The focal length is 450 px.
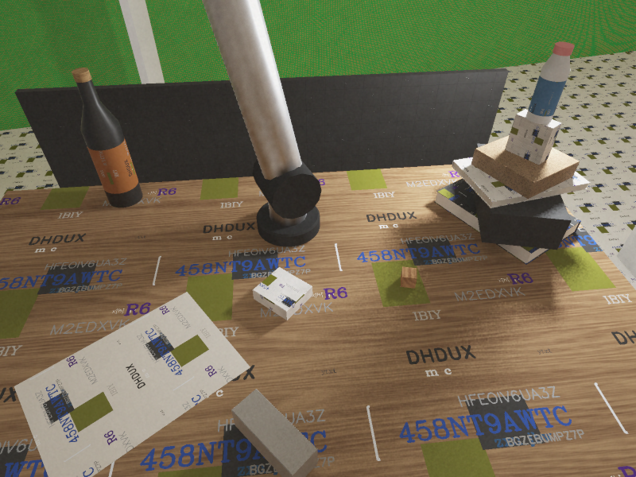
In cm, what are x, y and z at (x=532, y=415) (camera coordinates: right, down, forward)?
(31.5, 26.0, 65.6)

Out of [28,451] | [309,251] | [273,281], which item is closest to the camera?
[28,451]

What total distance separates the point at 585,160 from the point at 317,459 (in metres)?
2.57

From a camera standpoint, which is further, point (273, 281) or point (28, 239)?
point (28, 239)

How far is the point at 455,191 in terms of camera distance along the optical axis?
1.01 meters

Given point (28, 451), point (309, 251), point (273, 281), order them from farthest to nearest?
point (309, 251)
point (273, 281)
point (28, 451)

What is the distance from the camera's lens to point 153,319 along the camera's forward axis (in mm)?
787

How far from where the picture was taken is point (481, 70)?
1257 millimetres

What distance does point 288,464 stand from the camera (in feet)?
1.83

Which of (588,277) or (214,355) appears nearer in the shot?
(214,355)

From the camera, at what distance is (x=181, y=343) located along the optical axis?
0.75 m

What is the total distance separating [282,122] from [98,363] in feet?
1.64

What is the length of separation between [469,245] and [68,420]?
0.78 m

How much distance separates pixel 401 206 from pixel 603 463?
59.8 cm

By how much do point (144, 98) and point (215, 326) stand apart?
2.410ft

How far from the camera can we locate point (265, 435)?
0.59 m

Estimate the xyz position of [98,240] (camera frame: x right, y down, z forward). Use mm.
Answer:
(-463, 4, 940)

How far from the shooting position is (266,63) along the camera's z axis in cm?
68.8

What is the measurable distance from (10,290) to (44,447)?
350mm

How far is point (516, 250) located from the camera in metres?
0.89

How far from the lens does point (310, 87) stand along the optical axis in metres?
1.23

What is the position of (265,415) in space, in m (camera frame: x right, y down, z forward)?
(-0.071, 0.240, 0.606)
